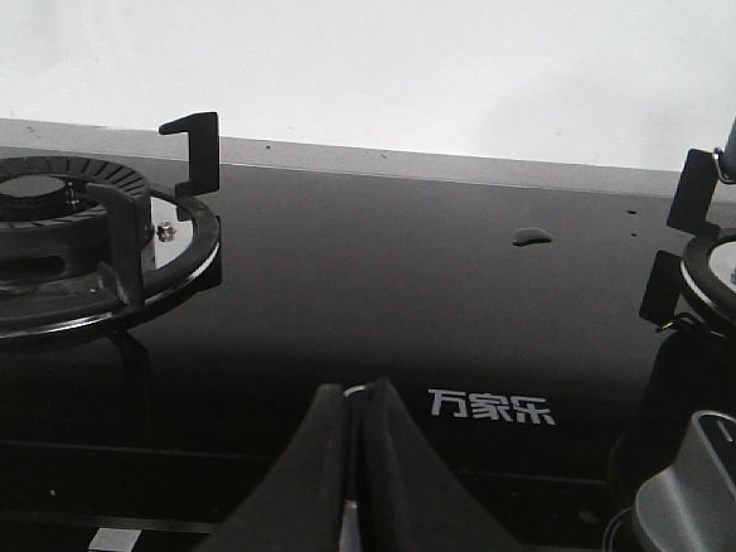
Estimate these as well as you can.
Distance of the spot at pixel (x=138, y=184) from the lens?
I'd estimate 32.2 cm.
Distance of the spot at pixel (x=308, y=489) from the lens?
I'd estimate 7.8 cm.
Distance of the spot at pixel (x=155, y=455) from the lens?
I'd estimate 20.7 cm.
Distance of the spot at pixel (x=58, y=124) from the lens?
I'd estimate 54.6 cm.
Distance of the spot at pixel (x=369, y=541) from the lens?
I'd estimate 9.2 cm.
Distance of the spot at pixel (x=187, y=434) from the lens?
I'd estimate 21.6 cm.
